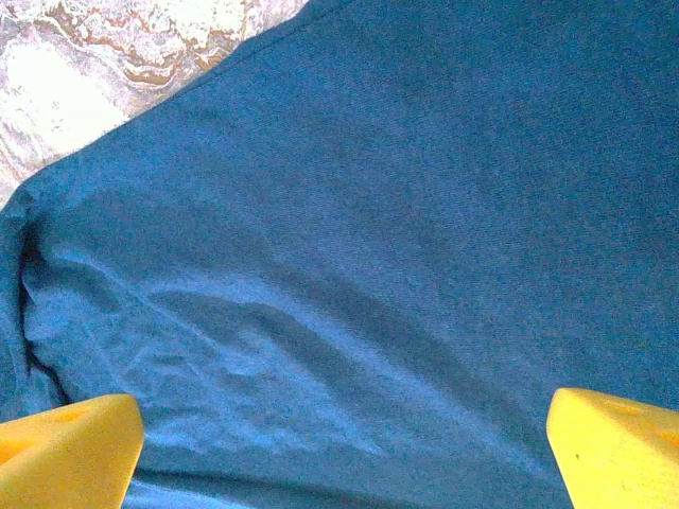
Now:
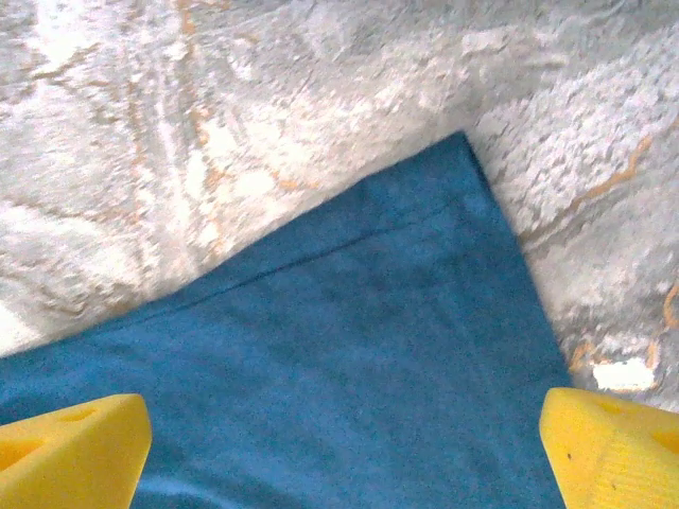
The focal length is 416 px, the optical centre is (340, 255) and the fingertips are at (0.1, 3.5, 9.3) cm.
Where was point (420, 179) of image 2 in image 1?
out of view
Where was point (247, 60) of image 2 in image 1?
out of view
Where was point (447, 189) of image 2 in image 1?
out of view
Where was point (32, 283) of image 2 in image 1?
[120, 47]
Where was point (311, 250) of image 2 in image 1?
out of view
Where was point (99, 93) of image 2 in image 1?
out of view
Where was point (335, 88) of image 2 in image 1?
out of view
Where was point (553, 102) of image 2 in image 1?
out of view
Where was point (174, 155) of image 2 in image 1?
out of view
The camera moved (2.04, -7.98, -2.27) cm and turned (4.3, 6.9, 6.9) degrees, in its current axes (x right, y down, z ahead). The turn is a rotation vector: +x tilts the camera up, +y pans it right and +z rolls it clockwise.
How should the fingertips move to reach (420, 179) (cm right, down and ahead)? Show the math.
In image 1: out of view, so can't triangulate
Estimated depth ≈ 12.3 cm
Right of the camera = (x − centre x) × depth / focal length = (420 − 340) × 12.3 / 416 = 2.4 cm
Down from the camera = (y − centre y) × depth / focal length = (179 − 255) × 12.3 / 416 = -2.2 cm
Offset = (right, down, depth) − fingertips = (2.4, -2.2, 12.3) − (0.1, 3.5, 9.3) = (2.3, -5.7, 3.0) cm
Would closing now pinch that exact spot? no
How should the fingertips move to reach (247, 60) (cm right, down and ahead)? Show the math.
In image 1: out of view, so can't triangulate
Estimated depth ≈ 13.1 cm
Right of the camera = (x − centre x) × depth / focal length = (247 − 340) × 13.1 / 416 = -2.9 cm
Down from the camera = (y − centre y) × depth / focal length = (60 − 255) × 13.1 / 416 = -6.1 cm
Offset = (right, down, depth) − fingertips = (-2.9, -6.1, 13.1) − (0.1, 3.5, 9.3) = (-3.0, -9.6, 3.8) cm
Would closing now pinch that exact spot? no
